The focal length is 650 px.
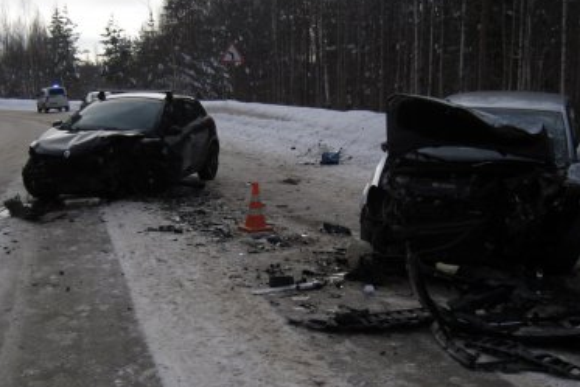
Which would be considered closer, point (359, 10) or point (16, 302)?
point (16, 302)

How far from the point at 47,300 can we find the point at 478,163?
12.9ft

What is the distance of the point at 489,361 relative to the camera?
13.9 feet

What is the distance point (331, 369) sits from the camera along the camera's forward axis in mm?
4027

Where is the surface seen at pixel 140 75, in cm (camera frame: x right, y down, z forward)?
(-1418, -1116, 6112)

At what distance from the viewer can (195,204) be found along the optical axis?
9.82 m

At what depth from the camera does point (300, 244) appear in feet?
24.0

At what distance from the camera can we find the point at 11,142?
20.7 meters

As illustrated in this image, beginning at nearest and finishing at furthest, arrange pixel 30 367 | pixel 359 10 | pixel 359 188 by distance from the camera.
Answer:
pixel 30 367, pixel 359 188, pixel 359 10

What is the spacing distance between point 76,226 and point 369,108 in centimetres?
4203

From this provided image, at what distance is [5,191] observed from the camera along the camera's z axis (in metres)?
10.7

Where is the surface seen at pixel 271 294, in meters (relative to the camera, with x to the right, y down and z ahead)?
(-0.16, 0.87, 5.53)

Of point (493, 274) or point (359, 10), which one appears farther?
point (359, 10)

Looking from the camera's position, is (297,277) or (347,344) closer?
(347,344)

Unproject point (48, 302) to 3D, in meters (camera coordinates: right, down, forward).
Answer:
(-2.01, 0.91, 5.21)

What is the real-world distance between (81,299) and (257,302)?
1490mm

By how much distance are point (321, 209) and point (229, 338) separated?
16.9 ft

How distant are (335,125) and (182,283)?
530 inches

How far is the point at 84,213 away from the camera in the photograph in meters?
8.97

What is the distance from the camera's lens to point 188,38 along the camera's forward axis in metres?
53.4

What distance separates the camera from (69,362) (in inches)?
158

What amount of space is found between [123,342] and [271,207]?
539 centimetres

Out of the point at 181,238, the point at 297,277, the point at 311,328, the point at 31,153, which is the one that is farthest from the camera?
the point at 31,153
